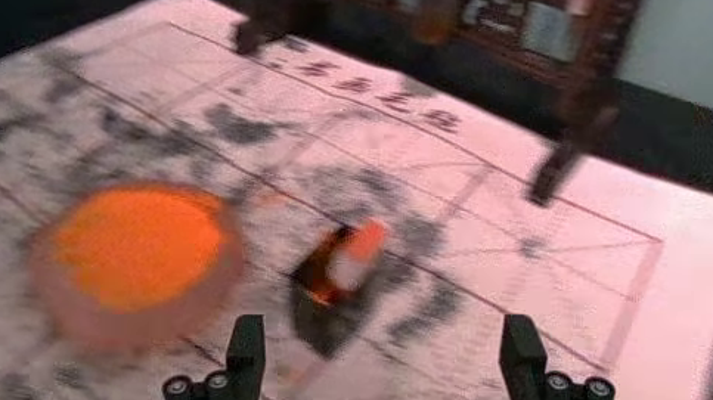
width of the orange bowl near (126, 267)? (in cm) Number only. 9.0
